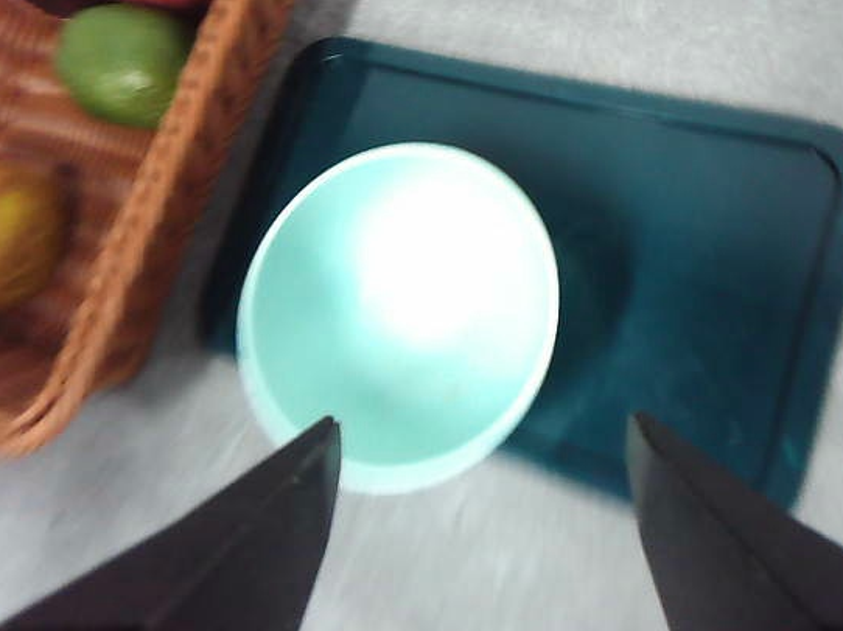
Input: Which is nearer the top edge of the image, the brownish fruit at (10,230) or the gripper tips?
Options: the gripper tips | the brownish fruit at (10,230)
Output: the brownish fruit at (10,230)
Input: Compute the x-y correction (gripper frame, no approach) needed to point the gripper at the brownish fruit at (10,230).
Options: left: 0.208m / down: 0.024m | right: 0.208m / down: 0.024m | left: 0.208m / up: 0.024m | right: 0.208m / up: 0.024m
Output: left: 0.208m / down: 0.024m
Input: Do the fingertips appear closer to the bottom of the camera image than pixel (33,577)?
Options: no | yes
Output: no
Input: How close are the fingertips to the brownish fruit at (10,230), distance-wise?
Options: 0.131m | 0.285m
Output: 0.285m
